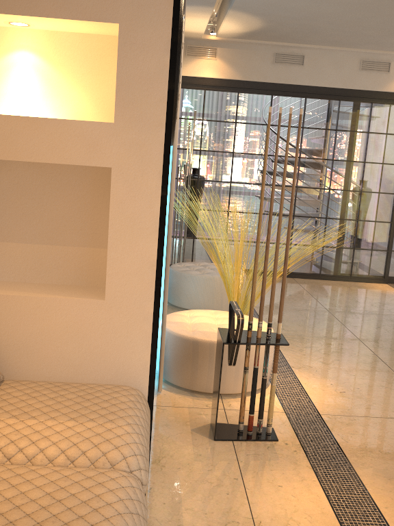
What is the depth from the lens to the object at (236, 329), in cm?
297.4
